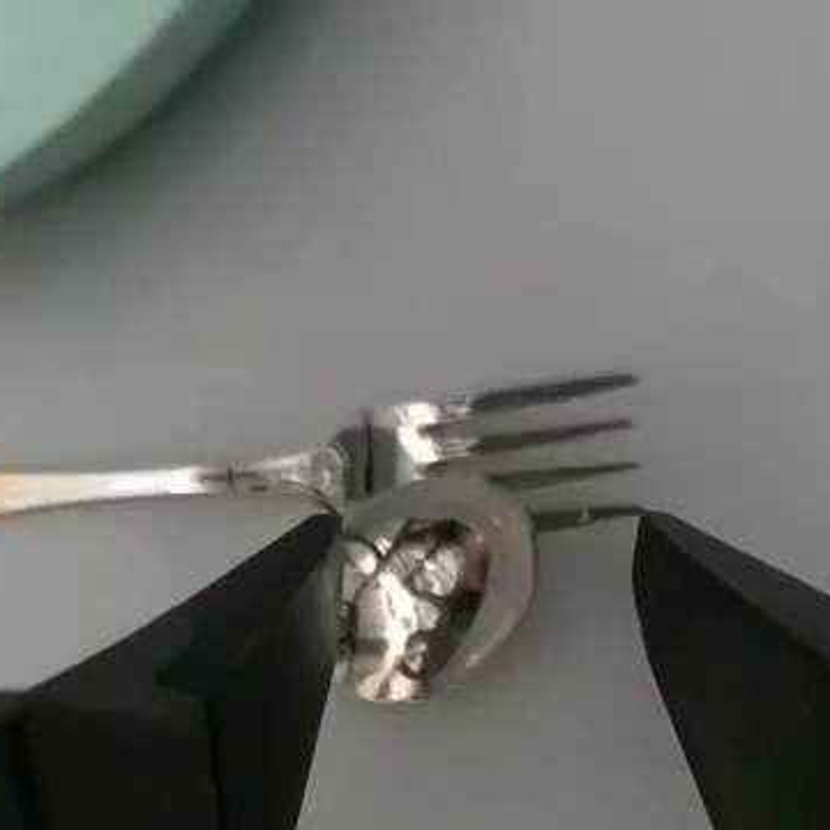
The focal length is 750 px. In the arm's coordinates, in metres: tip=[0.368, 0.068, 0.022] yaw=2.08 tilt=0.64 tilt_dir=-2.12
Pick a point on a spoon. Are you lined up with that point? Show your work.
Spoon: at (439, 540)
Going straight down, the gripper lands at: (515, 550)
Gap right in the image ~ -0.012 m
Gap up in the image ~ 0.002 m
Image right, in the arm's axes = (cos(yaw), sin(yaw)) = (cos(2.08), sin(2.08)) = (-0.487, 0.873)
Image up, in the arm's axes = (-sin(yaw), cos(yaw)) = (-0.873, -0.487)
Move = gap right * image right + gap up * image up = -0.012 * (-0.487, 0.873) + 0.002 * (-0.873, -0.487) = (0.004, -0.011) m
Goal = tip + move = (0.368, 0.068) + (0.004, -0.011) = (0.372, 0.057) m
Length of the move = sqrt(0.004**2 + (-0.011)**2) = 0.012 m
Lined up (within 0.02 m)? 0.012 < 0.02, so yes
